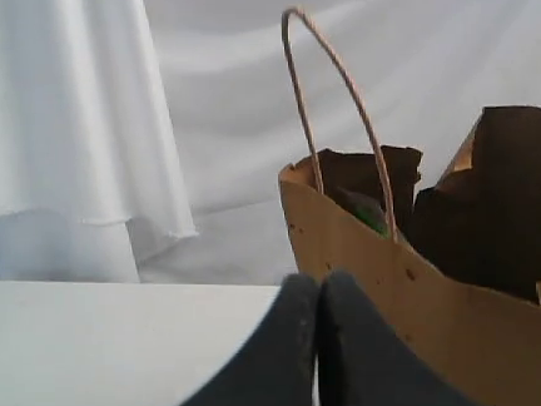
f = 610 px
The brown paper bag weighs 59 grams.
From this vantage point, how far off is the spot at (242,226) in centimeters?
94.9 centimetres

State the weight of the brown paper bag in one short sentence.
The brown paper bag weighs 59 grams.

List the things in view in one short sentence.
A brown paper bag with a looped handle, a white surface, hanging white cloth and a dark gripper are in view.

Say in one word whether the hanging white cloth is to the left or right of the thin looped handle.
Left

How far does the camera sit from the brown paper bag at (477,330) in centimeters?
25.1 centimetres

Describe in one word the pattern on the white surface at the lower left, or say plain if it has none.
Plain

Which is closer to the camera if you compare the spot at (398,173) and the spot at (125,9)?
the spot at (398,173)

